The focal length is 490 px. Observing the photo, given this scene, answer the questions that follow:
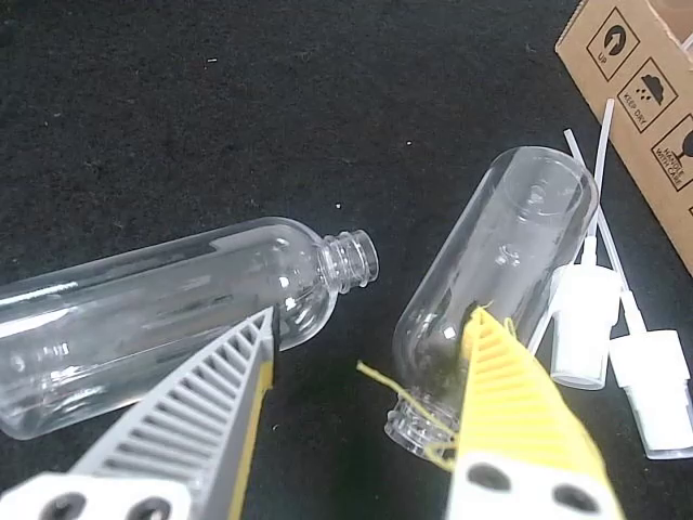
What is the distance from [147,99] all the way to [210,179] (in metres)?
0.052

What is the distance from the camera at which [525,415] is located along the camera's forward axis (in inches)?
3.72

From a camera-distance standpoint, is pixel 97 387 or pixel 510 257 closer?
pixel 97 387

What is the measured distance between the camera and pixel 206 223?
0.633 feet

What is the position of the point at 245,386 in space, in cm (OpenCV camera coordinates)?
(-1.8, 2.7, 10.1)

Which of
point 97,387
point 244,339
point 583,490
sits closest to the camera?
point 583,490

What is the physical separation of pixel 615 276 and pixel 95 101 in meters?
0.220

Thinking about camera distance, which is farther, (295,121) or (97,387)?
(295,121)

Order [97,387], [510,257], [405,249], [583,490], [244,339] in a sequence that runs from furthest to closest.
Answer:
[405,249]
[510,257]
[97,387]
[244,339]
[583,490]

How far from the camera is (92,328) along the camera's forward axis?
0.444ft

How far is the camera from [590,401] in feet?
0.576

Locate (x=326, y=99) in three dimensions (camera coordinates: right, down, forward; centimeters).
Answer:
(-0.4, -7.2, 23.1)

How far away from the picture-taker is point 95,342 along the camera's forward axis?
13.4 cm

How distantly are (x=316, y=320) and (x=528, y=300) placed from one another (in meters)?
0.068

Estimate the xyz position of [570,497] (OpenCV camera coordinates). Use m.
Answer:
(0.036, 0.038, 0.076)

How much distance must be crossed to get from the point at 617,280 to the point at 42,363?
0.183 metres

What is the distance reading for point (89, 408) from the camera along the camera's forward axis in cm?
13.6

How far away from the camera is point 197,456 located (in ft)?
0.277

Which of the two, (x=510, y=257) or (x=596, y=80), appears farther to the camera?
(x=596, y=80)

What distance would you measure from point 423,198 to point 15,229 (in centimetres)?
15.9

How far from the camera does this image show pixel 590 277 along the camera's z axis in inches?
6.85

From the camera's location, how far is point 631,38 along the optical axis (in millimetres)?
215

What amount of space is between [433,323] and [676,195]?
0.134 meters
